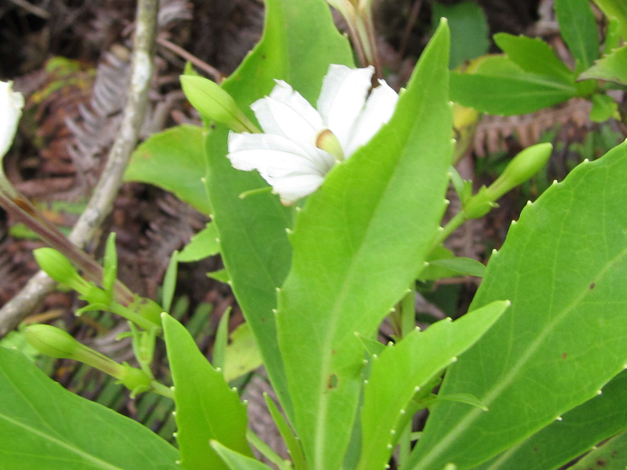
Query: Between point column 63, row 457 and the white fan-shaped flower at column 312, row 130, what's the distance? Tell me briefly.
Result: I'd say 6.7 centimeters.
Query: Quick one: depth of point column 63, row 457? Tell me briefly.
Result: It's about 14.8 centimeters away.
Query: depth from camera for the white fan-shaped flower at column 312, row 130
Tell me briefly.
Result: About 14.5 centimeters.
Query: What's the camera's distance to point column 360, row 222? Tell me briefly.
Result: Its depth is about 13.3 centimeters.
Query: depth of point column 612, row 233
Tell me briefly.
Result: Maybe 13.9 centimeters.
